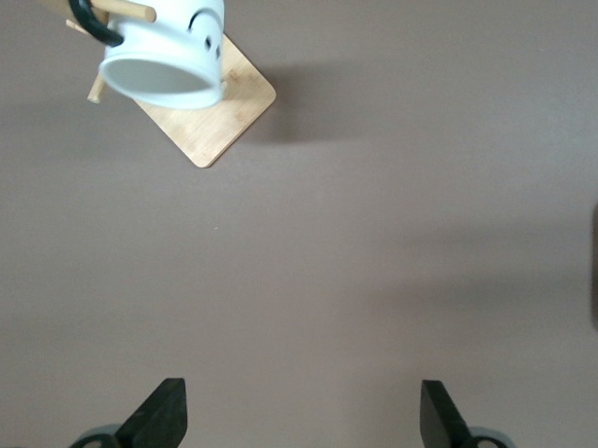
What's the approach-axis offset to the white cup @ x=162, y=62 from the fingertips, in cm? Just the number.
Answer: 13.8
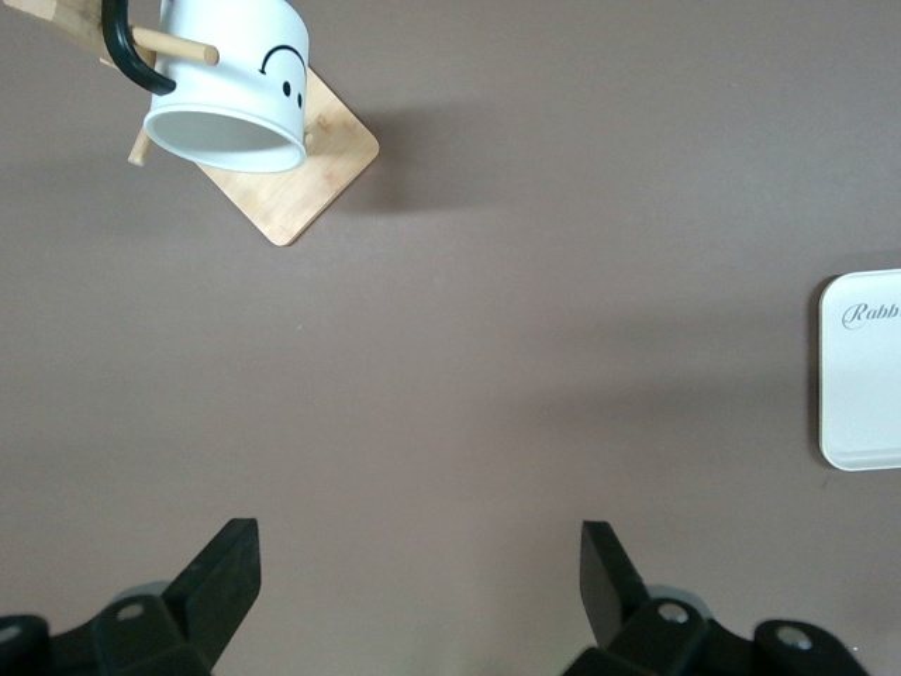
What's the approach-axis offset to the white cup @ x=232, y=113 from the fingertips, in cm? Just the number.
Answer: 14.6
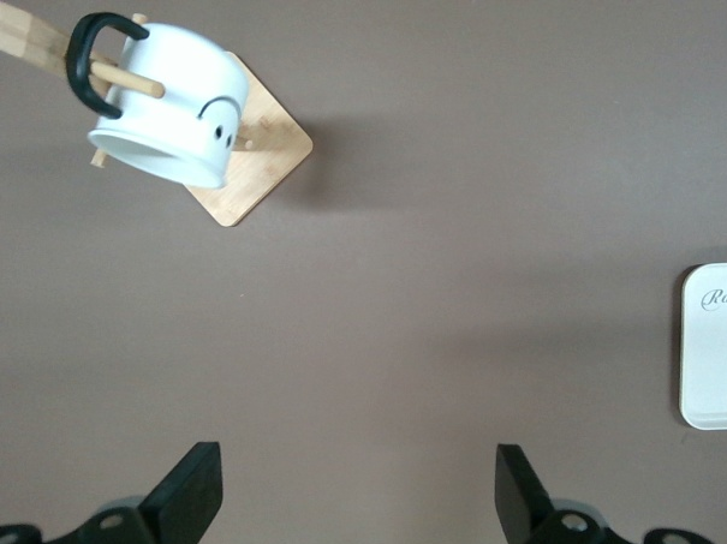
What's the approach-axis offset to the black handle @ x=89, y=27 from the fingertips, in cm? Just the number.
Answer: 11.4
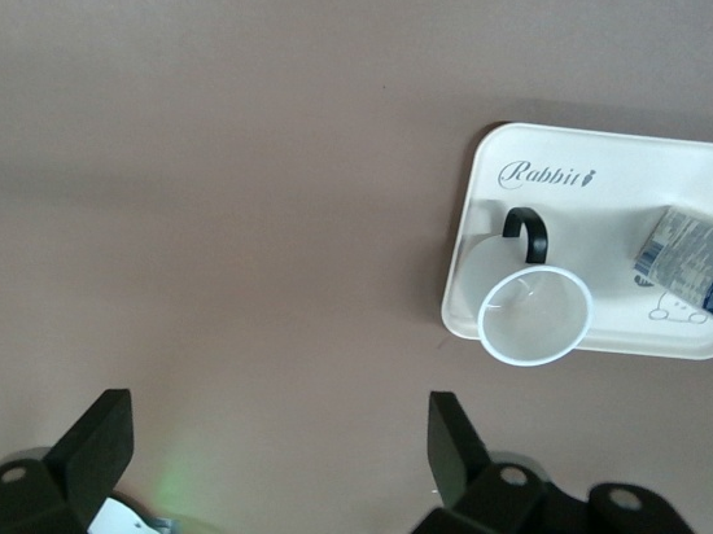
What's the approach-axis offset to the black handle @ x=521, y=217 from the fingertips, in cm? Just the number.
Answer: 26.4
